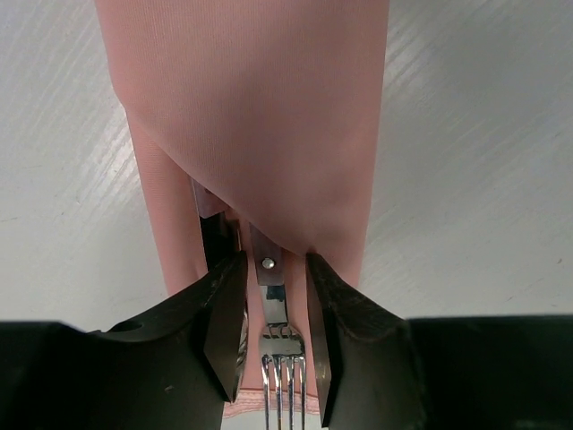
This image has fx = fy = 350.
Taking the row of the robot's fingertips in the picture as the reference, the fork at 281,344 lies below it.
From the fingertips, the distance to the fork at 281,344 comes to 5.3 cm.
